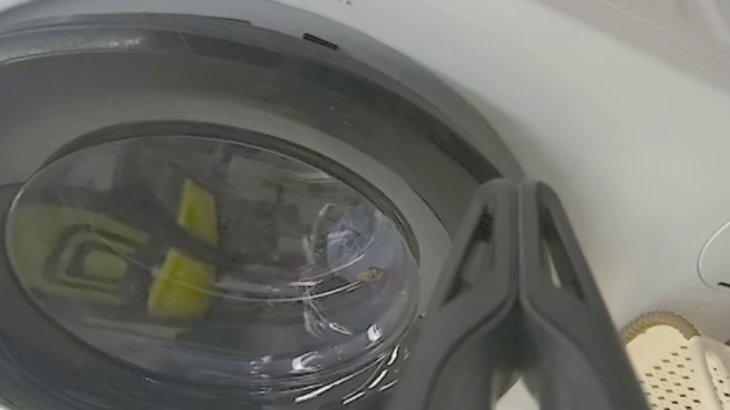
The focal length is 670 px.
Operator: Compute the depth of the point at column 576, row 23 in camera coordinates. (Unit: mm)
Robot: I'd estimate 339 millimetres.
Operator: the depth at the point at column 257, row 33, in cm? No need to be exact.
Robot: Maybe 33 centimetres.
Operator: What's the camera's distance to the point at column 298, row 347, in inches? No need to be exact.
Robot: The depth is 24 inches.
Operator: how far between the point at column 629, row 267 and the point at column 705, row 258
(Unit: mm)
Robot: They're about 56 millimetres apart.
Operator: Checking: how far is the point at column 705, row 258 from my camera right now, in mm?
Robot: It's 456 millimetres away.
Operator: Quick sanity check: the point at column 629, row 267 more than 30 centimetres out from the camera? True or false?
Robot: true
